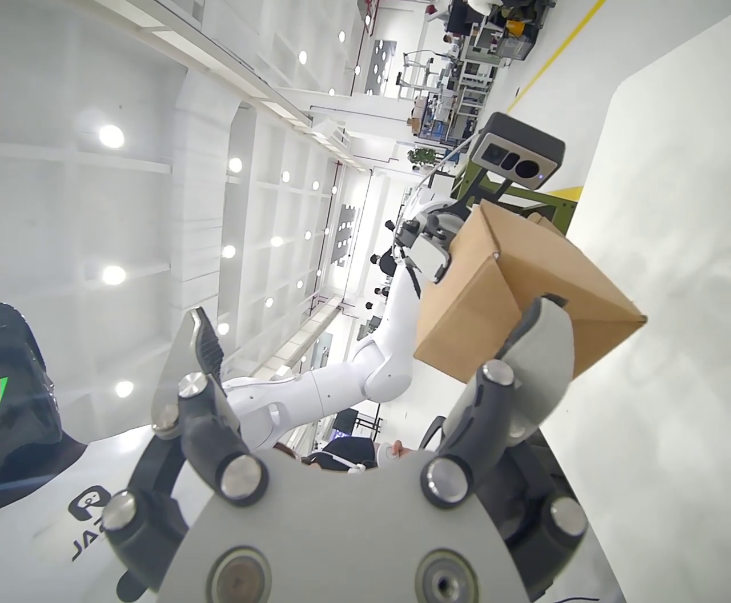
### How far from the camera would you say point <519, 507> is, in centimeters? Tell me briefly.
From the viewpoint of this photo, point <519, 507> is 6.9 centimeters away.

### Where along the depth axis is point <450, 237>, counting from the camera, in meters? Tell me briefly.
The z-distance from the camera to point <450, 237> is 0.219 meters.

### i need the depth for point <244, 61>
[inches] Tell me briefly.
The distance from the camera to point <244, 61> is 158.1 inches.

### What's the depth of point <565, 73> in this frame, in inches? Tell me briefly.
From the lens, point <565, 73> is about 71.6 inches away.

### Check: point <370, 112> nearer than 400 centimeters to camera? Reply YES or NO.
NO.

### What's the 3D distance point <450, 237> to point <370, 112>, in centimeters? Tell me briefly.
A straight line from point <450, 237> to point <370, 112> would be 545.9 centimeters long.

